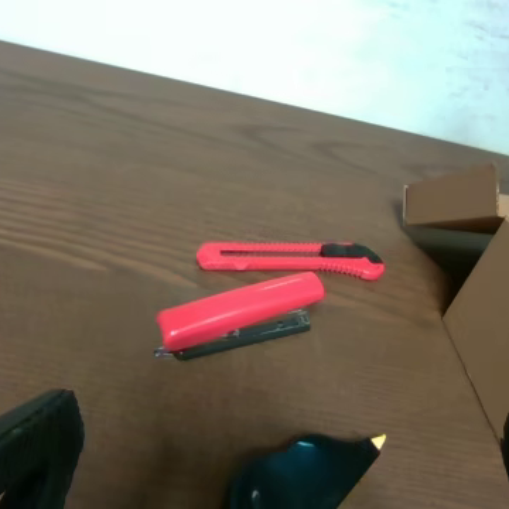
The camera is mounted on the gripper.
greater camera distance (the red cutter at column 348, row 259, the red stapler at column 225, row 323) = The red cutter
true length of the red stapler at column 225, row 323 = 99 mm
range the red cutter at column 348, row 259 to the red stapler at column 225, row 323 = 131 mm
